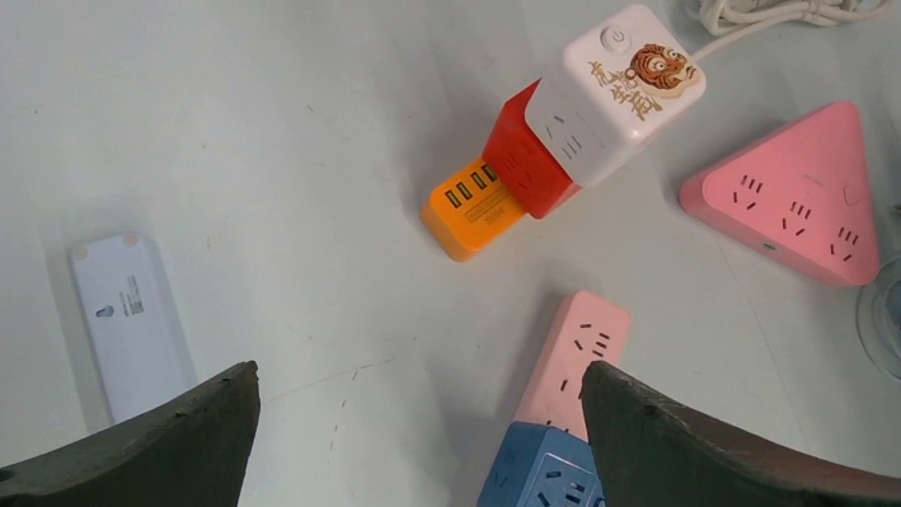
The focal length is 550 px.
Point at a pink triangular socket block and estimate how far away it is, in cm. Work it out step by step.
Location: (783, 196)
Edges: (693, 215), (869, 190)
Span in pixels = sqrt((869 - 693)^2 + (215 - 190)^2) = 178 px
Physical span: about 12.7 cm
Distance from the camera = focal length * physical span / span in pixels = 550 * 12.7 / 178 = 39.2 cm
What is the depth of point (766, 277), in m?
0.417
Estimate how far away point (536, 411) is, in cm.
34.2
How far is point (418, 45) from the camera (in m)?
0.399
